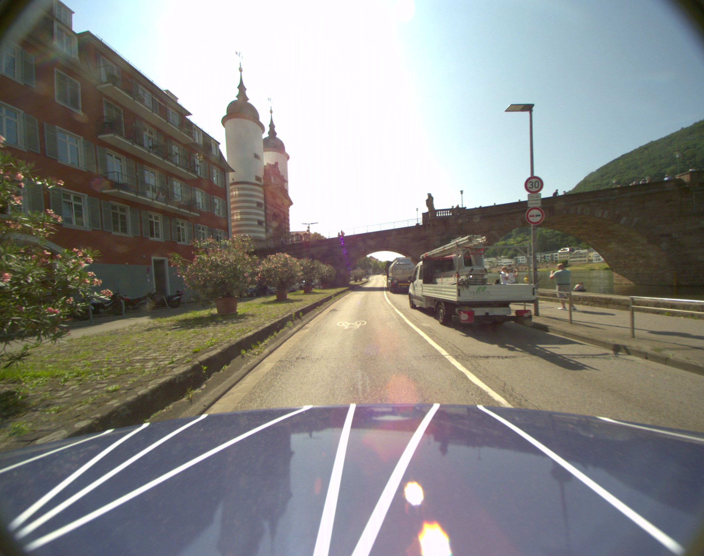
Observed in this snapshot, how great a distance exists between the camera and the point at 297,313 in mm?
9151

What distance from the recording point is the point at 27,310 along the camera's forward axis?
105 inches

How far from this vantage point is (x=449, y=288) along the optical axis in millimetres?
7784

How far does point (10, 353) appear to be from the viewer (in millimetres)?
2353

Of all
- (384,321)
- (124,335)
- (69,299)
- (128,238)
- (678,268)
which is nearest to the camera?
(69,299)

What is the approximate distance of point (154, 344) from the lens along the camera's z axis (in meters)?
5.30

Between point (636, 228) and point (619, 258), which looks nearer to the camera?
point (636, 228)

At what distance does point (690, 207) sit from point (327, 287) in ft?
138

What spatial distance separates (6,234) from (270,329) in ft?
14.6

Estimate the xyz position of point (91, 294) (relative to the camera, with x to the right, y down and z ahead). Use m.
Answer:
(-3.30, 0.18, 3.11)

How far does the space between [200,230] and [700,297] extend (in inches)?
2145

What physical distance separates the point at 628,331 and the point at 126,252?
87.4 ft

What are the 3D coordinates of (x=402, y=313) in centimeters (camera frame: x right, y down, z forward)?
(238, 156, 1191)

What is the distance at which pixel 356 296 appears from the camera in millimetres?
22863

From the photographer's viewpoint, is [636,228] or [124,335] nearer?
[124,335]

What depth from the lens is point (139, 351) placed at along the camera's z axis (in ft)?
15.6

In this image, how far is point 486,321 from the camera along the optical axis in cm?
637

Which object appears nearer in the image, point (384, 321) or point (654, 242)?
point (384, 321)

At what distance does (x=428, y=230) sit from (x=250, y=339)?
3029 centimetres

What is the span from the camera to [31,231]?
2691 millimetres

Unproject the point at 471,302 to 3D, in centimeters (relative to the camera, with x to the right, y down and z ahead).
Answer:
(294, 54, 614)

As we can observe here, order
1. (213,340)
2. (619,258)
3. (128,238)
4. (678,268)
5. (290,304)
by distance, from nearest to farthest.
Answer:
1. (213,340)
2. (290,304)
3. (128,238)
4. (678,268)
5. (619,258)

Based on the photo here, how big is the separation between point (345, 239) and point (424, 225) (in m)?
10.7
